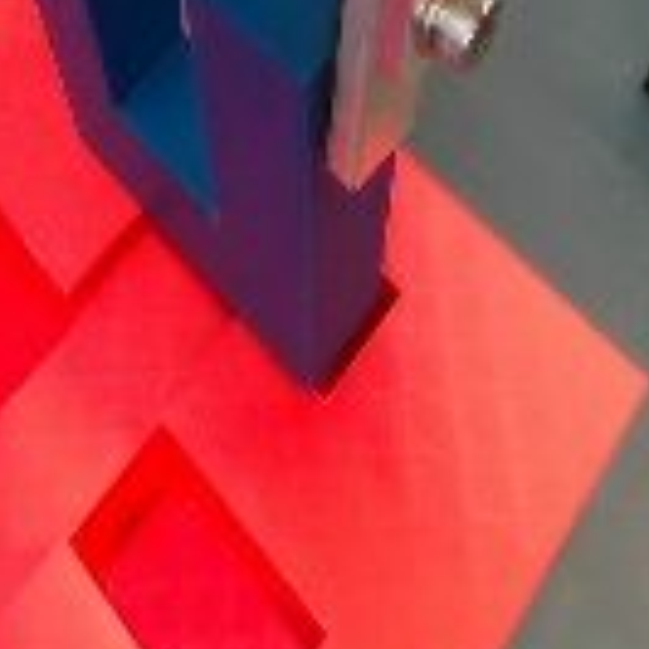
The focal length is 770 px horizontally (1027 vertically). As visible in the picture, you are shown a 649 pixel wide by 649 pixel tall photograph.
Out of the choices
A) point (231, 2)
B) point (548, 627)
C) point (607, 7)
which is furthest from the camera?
point (607, 7)

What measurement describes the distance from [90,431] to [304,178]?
0.358ft

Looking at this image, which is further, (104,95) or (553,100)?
(553,100)

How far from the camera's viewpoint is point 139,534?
9.52 inches

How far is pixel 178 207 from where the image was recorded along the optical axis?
0.204 meters

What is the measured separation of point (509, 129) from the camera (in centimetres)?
31.3

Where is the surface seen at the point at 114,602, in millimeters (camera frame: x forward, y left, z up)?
(234, 64, -63)

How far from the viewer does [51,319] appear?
263mm

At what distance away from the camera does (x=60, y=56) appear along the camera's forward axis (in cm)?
20.7

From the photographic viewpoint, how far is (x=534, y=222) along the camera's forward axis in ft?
0.981

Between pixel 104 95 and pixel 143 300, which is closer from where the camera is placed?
pixel 104 95

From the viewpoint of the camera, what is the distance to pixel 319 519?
20.4cm

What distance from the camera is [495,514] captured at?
20.7 cm

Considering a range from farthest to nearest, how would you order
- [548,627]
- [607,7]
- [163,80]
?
[607,7], [548,627], [163,80]

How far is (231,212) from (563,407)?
4.01 inches

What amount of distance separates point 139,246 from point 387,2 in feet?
0.479

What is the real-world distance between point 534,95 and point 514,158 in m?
0.027

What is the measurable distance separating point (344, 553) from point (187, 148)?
0.289 feet

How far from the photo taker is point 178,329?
0.230 metres

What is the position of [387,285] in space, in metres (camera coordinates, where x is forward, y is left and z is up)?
(0.232, -0.018, 0.009)

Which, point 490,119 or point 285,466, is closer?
point 285,466

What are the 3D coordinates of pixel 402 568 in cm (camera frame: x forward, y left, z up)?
(20.1, -1.9, -4.6)
